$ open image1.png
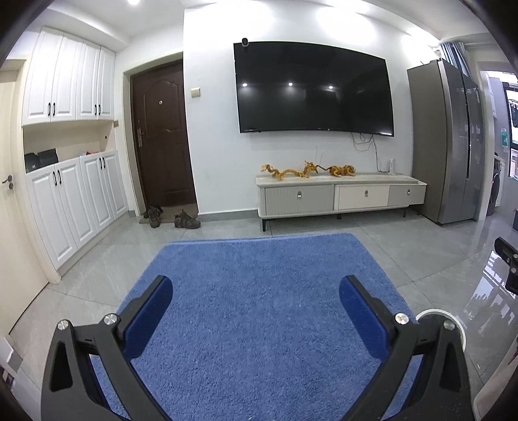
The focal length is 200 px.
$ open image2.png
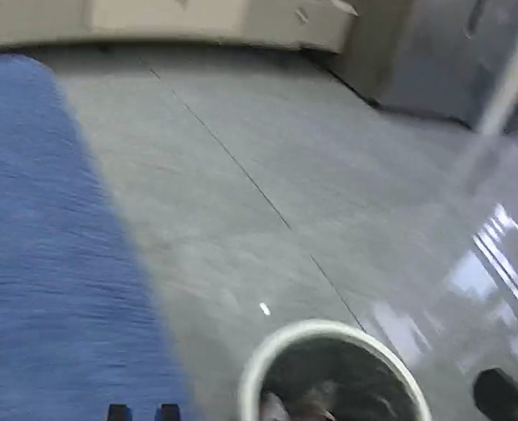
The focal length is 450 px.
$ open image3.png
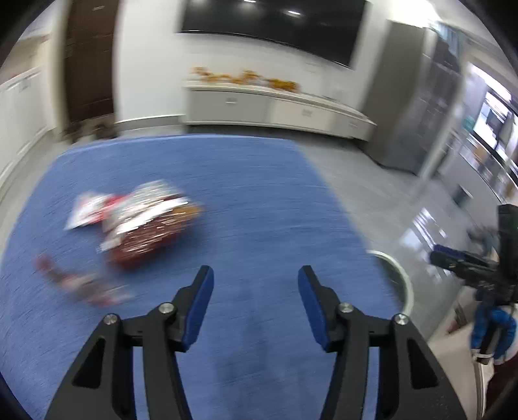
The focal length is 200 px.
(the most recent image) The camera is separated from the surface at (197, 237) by twenty-three centimetres.
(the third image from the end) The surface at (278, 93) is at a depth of one hundred forty-five centimetres.
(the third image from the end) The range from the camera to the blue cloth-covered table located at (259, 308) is thirty-five centimetres.
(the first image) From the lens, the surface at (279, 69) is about one hundred thirty-five centimetres away.
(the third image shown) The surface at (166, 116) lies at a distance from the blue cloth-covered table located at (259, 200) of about one hundred fifty-eight centimetres.
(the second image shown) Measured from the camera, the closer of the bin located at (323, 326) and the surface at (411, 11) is the bin located at (323, 326).
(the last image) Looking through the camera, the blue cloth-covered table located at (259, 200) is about thirty centimetres away.
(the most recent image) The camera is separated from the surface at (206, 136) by forty-two centimetres.
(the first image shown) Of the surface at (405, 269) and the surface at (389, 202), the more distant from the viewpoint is the surface at (389, 202).
